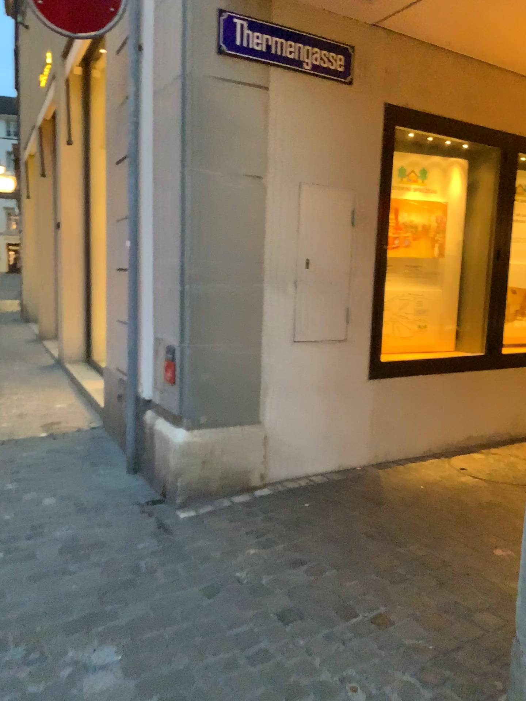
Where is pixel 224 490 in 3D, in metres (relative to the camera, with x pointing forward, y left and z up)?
(3.21, 0.21, -0.81)

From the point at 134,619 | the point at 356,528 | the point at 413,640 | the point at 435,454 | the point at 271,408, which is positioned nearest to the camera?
the point at 413,640

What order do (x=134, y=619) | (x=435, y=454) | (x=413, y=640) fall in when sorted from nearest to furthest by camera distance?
(x=413, y=640), (x=134, y=619), (x=435, y=454)

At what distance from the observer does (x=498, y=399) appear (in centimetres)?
443

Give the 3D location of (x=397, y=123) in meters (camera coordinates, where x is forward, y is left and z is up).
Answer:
(3.62, -0.84, 1.37)

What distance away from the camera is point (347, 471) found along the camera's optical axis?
3648mm

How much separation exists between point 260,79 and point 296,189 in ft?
1.94

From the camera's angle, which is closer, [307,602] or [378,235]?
[307,602]

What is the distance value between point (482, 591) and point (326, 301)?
176 centimetres

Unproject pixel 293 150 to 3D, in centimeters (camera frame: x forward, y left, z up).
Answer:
(320, -17, 106)

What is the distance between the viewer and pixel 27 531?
273cm

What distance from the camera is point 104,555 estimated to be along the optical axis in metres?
2.51

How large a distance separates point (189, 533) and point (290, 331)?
1.25 metres

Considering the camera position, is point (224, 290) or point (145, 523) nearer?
point (145, 523)

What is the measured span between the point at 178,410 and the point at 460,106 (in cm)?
269

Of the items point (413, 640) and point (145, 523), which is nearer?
point (413, 640)

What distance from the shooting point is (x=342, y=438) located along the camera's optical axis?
3631 mm

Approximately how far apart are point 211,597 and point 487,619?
1.00m

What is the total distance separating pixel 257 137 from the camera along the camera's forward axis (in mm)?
3086

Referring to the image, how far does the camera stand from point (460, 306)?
432 cm

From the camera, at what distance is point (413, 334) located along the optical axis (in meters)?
4.32

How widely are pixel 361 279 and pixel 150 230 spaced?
129cm

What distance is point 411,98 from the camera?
11.8 feet
